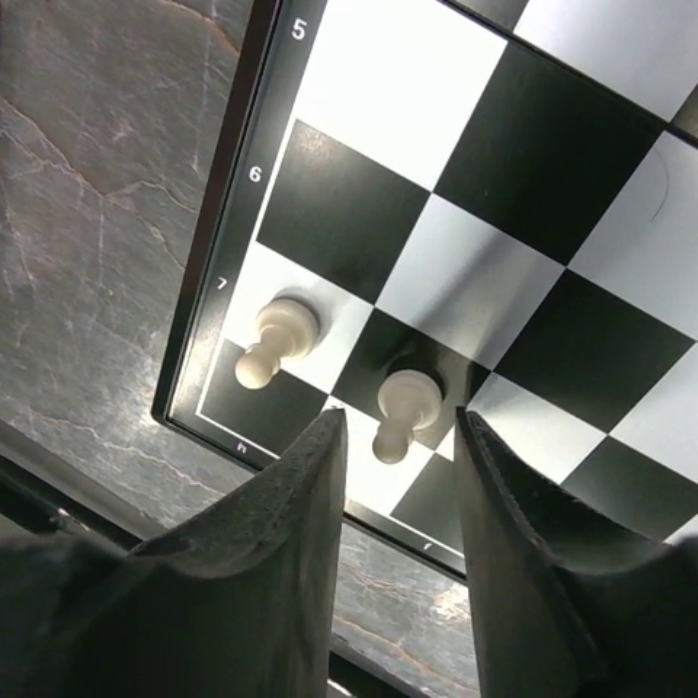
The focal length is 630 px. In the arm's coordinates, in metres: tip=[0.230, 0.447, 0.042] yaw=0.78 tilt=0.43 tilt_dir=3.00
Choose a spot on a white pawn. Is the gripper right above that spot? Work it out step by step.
White pawn: pixel (404, 407)
Where the gripper would land: (398, 424)
Error right in the image ≈ 0.001 m
Error up in the image ≈ 0.003 m
Image right, in the arm's axes = (cos(yaw), sin(yaw)) = (cos(0.78), sin(0.78)) = (0.711, 0.703)
Image up, in the arm's axes = (-sin(yaw), cos(yaw)) = (-0.703, 0.711)
Move = error right × image right + error up × image up = 0.001 × (0.711, 0.703) + 0.003 × (-0.703, 0.711) = (-0.001, 0.003) m
New position = tip + move = (0.230, 0.447) + (-0.001, 0.003) = (0.229, 0.450) m
Distance to move = √((-0.001)² + 0.003²) = 0.003 m
Lined up (within 0.02 m)? 0.003 < 0.02, so yes
